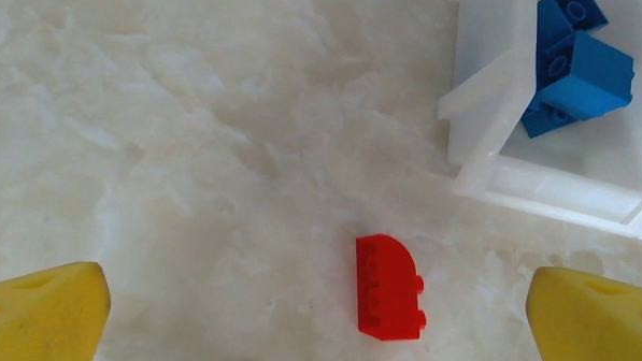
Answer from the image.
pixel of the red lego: (x=389, y=287)
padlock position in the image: Not found
